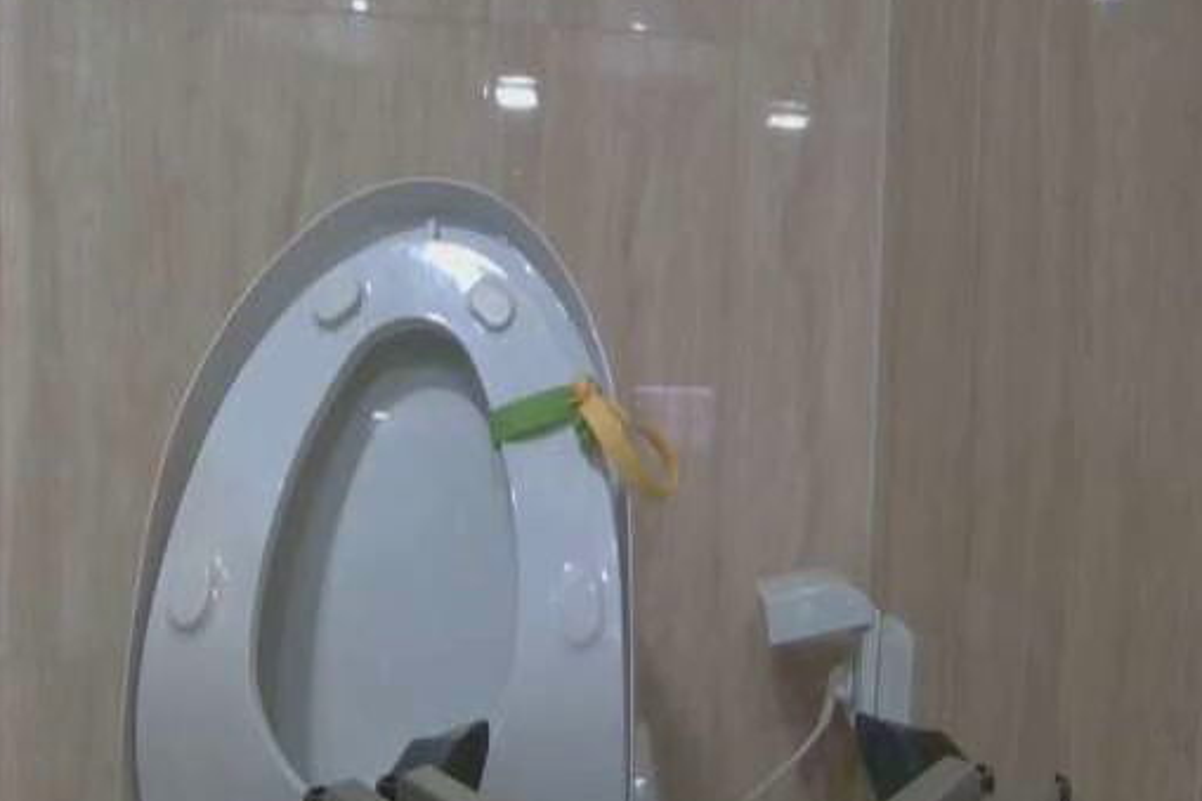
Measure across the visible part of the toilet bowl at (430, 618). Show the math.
True size ≈ 37.7 cm
Opposite edges: (133, 624), (627, 615)
Size in pixels = √((627 - 133)² + (624 - 615)²) = 494 px
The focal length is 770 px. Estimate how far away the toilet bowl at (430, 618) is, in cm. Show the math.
Depth = focal length · true size / size in pixels = 770 · 37.7 / 494 = 58.8 cm
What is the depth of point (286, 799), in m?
0.550
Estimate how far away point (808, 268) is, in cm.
91.0
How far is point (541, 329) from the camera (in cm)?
63.6
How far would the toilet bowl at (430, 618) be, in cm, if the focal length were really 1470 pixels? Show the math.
Depth = focal length · true size / size in pixels = 1470 · 37.7 / 494 = 112.2 cm
